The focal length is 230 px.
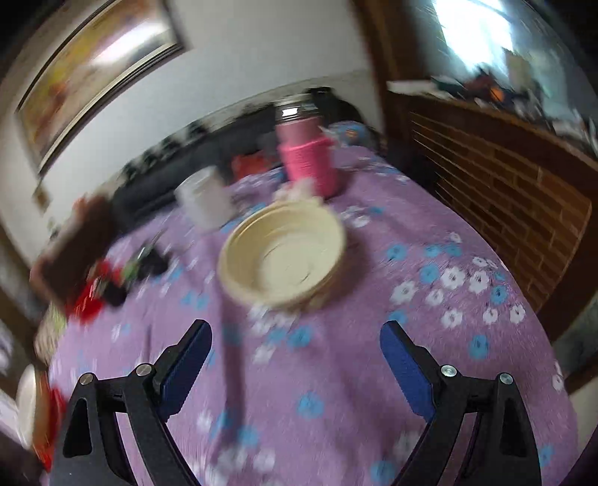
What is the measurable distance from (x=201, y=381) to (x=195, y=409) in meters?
0.033

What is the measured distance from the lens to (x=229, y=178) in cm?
128.2

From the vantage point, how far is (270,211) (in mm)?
297

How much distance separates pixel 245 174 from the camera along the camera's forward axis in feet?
3.297

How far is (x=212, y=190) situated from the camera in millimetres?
386

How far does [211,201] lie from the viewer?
39.3 cm

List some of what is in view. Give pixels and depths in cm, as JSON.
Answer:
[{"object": "pink bottle", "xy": [309, 153], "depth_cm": 32.3}, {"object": "cream bowl", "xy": [281, 252], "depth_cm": 30.2}, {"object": "white jar", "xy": [203, 199], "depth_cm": 38.2}]

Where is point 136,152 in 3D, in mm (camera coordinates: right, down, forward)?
(-1167, -781, 1265)

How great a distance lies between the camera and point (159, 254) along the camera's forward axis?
376 mm

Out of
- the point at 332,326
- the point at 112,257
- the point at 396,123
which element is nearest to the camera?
the point at 332,326

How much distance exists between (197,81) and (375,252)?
1589mm

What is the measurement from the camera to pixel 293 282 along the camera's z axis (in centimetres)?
26.7

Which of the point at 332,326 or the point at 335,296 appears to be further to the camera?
the point at 335,296

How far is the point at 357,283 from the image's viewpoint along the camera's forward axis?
0.242 m

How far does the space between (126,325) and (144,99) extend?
1605 millimetres

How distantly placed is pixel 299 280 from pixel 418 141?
42.97 inches

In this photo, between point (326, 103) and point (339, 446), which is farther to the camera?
point (326, 103)

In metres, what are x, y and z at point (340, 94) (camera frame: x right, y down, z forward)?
(0.312, -1.136, 1.278)
